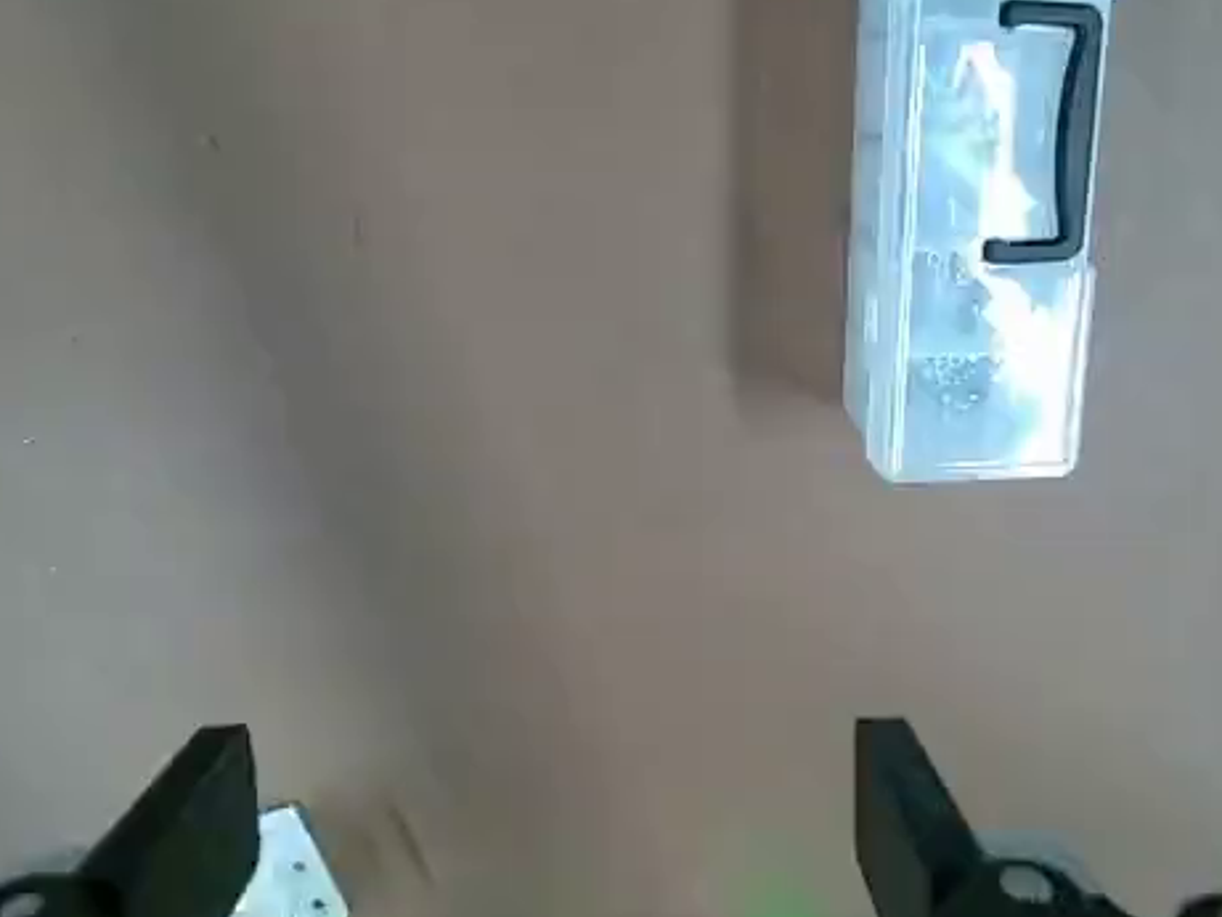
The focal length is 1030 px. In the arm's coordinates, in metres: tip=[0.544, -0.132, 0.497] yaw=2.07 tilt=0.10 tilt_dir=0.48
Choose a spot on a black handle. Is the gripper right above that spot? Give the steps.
Black handle: at (1074, 139)
Going straight down, the gripper lands at: (610, 289)
Error right in the picture: about 0.228 m
Error up in the picture: about 0.090 m
Picture right, in the arm's axes = (cos(yaw), sin(yaw)) = (cos(2.07), sin(2.07)) = (-0.479, 0.878)
Picture up, in the arm's axes = (-sin(yaw), cos(yaw)) = (-0.878, -0.479)
Move = error right * picture right + error up * picture up = 0.228 * (-0.479, 0.878) + 0.090 * (-0.878, -0.479) = (-0.188, 0.157) m
Target = tip + move = (0.544, -0.132) + (-0.188, 0.157) = (0.356, 0.025) m
Distance to move = sqrt((-0.188)^2 + 0.157^2) = 0.245 m
Lined up (within 0.02 m)? 0.245 >= 0.02, so no
